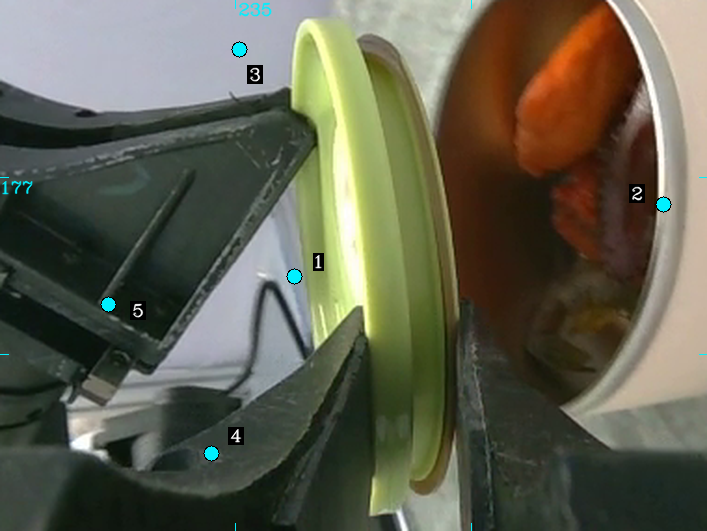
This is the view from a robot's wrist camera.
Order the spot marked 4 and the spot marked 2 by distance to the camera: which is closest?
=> The spot marked 4
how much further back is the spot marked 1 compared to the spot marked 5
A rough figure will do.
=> 43 centimeters
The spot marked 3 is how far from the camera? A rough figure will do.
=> 60 centimeters
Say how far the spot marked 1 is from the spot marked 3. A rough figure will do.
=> 20 centimeters
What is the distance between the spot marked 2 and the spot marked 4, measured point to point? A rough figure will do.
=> 10 centimeters
